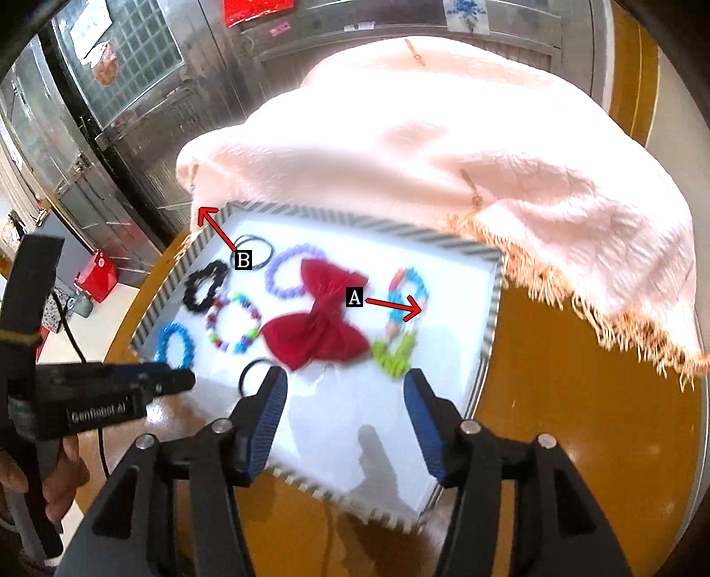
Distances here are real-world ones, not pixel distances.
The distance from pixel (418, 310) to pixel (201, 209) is 0.294 meters.
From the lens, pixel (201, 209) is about 0.308 meters away.
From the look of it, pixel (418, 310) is 0.227 meters from the camera.
